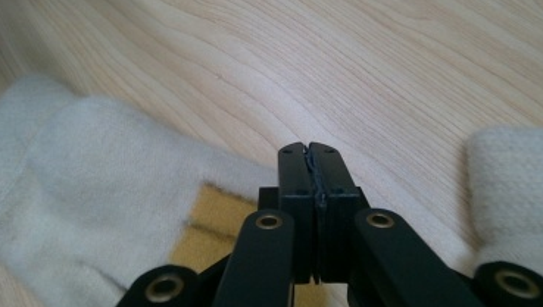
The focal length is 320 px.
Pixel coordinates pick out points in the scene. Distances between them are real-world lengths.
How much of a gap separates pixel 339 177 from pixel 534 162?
102 millimetres

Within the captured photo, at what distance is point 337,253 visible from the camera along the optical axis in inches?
3.02

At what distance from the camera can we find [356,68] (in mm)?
181

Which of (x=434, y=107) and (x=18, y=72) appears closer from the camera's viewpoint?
(x=434, y=107)

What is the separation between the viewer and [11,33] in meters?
0.218

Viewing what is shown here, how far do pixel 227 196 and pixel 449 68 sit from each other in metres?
0.141

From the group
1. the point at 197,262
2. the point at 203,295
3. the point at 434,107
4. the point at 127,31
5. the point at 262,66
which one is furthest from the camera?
the point at 127,31

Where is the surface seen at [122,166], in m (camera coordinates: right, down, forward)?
(-0.066, 0.006, 0.143)

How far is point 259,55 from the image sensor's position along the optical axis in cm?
19.1

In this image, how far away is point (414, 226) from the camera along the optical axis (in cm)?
14.2

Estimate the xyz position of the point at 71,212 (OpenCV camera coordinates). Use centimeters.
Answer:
(-8.9, 2.6, 14.5)

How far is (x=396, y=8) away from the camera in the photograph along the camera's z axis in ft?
0.648

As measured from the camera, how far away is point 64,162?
14.6 cm

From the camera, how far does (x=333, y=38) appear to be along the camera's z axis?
0.191 metres

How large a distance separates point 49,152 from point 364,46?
0.174m

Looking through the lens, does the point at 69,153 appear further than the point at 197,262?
Yes

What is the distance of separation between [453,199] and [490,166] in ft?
0.069

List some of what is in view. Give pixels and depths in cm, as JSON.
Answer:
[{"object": "yellow patches", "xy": [211, 219], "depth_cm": 13.1}]
